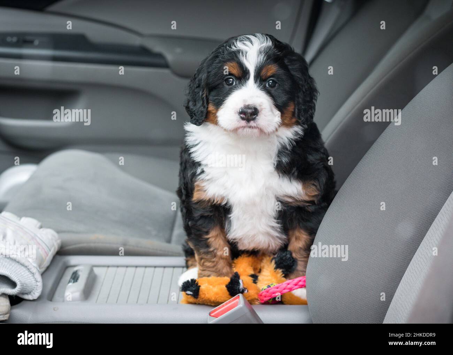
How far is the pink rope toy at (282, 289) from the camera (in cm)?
82.0
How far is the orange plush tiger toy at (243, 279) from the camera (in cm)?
83.1
